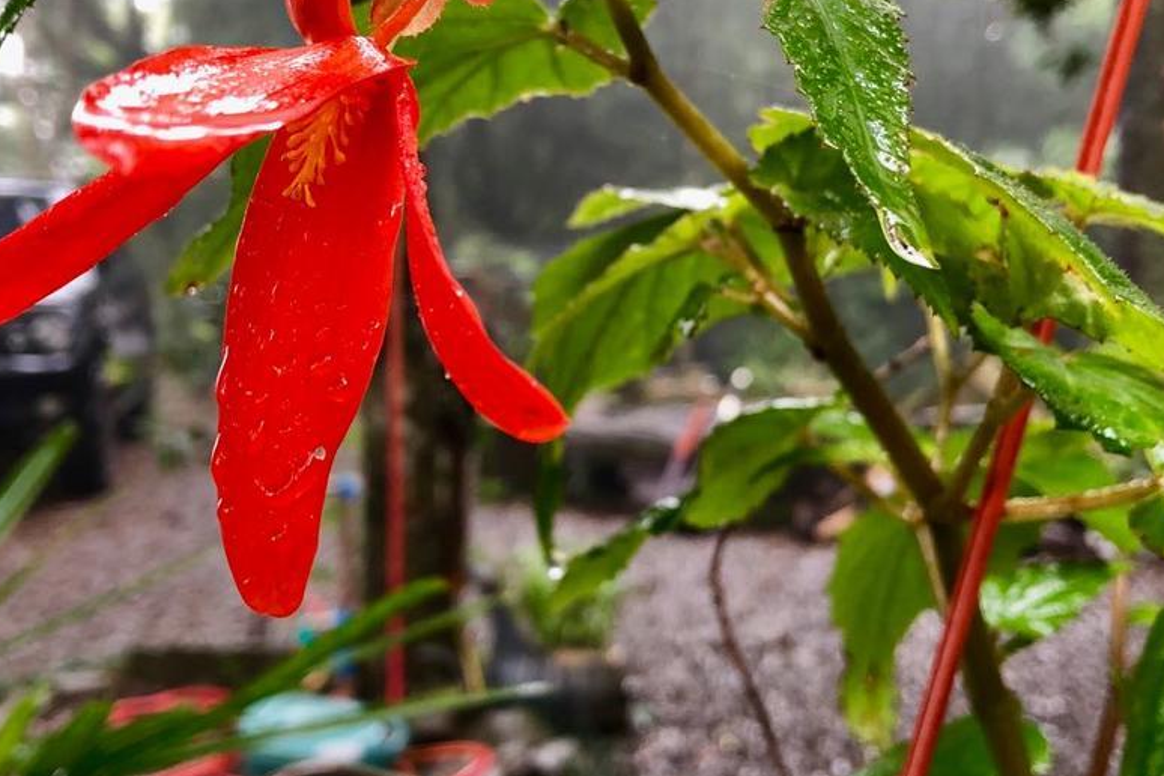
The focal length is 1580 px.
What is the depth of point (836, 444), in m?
0.257
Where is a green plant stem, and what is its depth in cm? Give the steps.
Location: (1082, 501)
Endpoints: (1006, 515), (1161, 486)
Size in pixels = √((1161 - 1006)² + (515 - 486)²) = 158 px
Real size ≈ 2.1 cm
Distance = focal length × real size / size in pixels = 1580 × 2.1 / 158 = 21.0 cm
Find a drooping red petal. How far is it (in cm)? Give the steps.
Location: (303, 339)
Endpoints: (253, 605), (357, 90)
Size in pixels = √((357 - 253)² + (605 - 90)²) = 525 px
Real size ≈ 5.2 cm
Distance = focal length × real size / size in pixels = 1580 × 5.2 / 525 = 15.6 cm
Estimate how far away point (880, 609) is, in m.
0.265
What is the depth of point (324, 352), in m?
0.155
